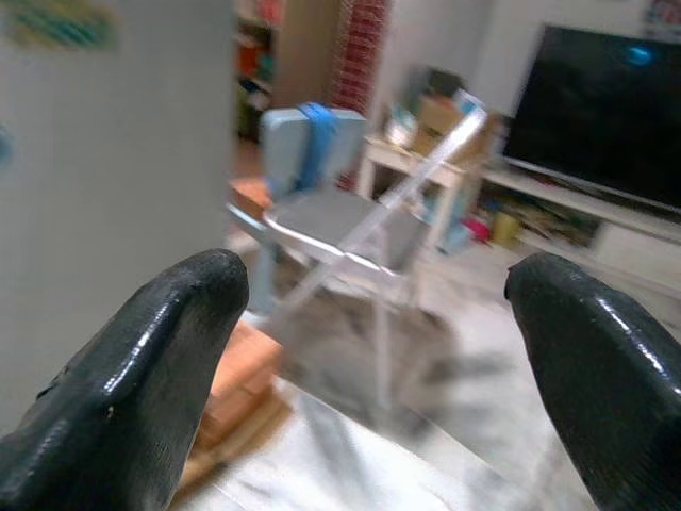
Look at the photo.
Q1. Which one is closer to the lens, the spot at pixel (186,278) or the spot at pixel (403,425), in this image?
A1. the spot at pixel (186,278)

Q2. Work out how far the spot at pixel (106,20) is from the camera's viewpoint.
A2. approximately 19.6 inches

Q3. What distance separates the spot at pixel (353,458) from the camera?
A3. approximately 39.2 inches

Q4. What is the true 3D distance from the spot at pixel (220,286) to the spot at pixel (186,278)?
A4. approximately 0.4 inches

Q5. Now find how far the spot at pixel (403,425) is from the spot at pixel (395,475).
A5. approximately 5.7 inches

